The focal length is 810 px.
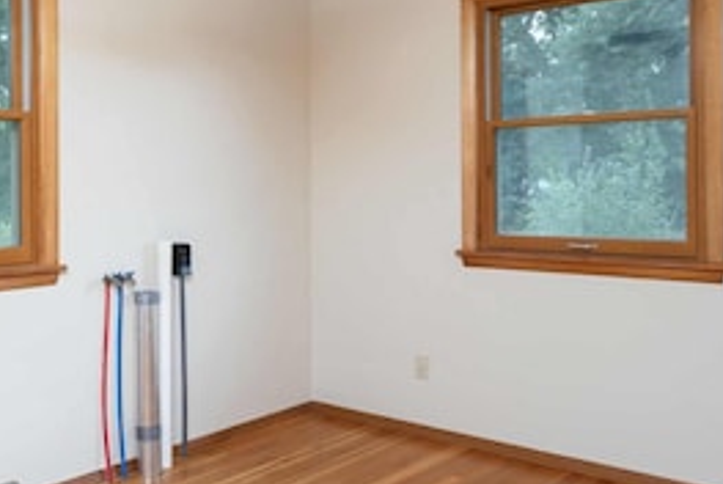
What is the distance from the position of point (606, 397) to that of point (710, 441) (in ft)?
1.34

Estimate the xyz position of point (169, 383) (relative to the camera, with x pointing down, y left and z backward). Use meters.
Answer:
(0.64, 0.89, -3.64)

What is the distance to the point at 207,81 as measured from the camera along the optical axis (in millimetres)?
3936

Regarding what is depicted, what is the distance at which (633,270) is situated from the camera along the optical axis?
3809mm

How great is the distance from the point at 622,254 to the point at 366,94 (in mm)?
1483

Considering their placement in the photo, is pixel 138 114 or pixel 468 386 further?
pixel 468 386

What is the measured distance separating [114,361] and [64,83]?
1.24 meters

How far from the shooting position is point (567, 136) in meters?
4.02

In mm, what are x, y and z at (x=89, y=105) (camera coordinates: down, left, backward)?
(-590, 1181, -3304)

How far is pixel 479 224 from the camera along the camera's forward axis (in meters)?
4.20

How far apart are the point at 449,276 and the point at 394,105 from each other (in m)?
0.93

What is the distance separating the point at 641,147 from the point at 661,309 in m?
0.70

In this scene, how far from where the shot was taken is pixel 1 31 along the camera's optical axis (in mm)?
3009

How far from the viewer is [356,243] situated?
4551mm

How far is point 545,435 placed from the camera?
409 cm

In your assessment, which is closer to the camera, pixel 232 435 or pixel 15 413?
pixel 15 413

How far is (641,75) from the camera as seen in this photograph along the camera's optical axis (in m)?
3.83

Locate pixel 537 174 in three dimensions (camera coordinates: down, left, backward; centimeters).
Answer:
(-34, -79, -411)

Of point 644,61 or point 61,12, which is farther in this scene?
point 644,61

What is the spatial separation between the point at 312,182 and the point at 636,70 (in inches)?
68.5

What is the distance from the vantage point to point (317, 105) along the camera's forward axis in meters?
4.62
